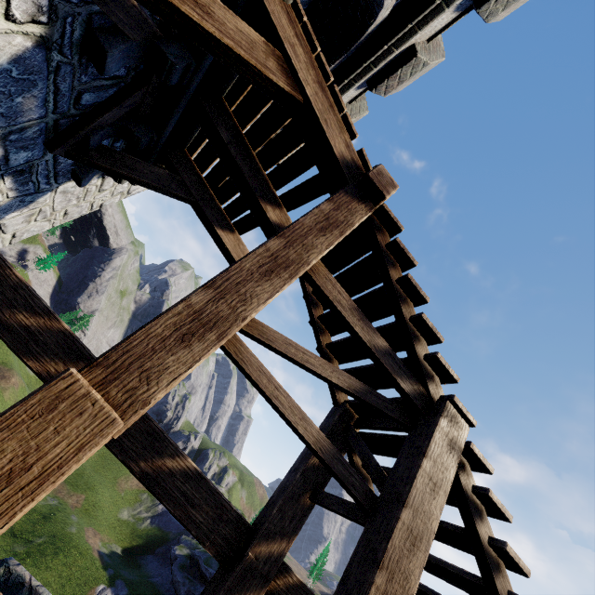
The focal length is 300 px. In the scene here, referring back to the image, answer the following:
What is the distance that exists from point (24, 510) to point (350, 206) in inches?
111

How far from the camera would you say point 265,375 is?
83.5 inches

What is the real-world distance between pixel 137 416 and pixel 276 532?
90.9 inches

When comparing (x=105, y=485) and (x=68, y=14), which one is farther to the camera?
(x=105, y=485)

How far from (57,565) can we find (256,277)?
50.3m

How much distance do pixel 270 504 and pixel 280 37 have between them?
4.41 m

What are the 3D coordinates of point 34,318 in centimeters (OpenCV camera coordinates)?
(-214, 17, 243)

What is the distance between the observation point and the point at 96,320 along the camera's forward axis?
7025cm

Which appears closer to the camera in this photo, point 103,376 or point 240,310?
point 103,376

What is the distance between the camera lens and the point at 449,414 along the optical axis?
8.41 ft

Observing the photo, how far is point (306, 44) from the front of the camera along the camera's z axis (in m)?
2.73

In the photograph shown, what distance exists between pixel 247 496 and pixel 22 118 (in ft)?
298

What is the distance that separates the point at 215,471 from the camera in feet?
234

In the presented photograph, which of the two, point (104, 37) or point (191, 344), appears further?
point (104, 37)

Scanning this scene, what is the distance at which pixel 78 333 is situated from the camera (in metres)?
66.6

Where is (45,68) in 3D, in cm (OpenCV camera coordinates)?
(-219, -199, 258)

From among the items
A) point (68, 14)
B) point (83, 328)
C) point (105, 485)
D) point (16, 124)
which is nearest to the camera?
point (68, 14)

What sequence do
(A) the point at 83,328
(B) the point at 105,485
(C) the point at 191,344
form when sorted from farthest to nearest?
(A) the point at 83,328
(B) the point at 105,485
(C) the point at 191,344

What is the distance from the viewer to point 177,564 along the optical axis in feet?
134

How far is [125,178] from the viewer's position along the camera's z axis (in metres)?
4.20

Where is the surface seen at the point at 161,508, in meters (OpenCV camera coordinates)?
(-25.21, 38.97, 55.06)

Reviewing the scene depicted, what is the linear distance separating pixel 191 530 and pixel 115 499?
6478 centimetres

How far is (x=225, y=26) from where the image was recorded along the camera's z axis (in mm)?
2250
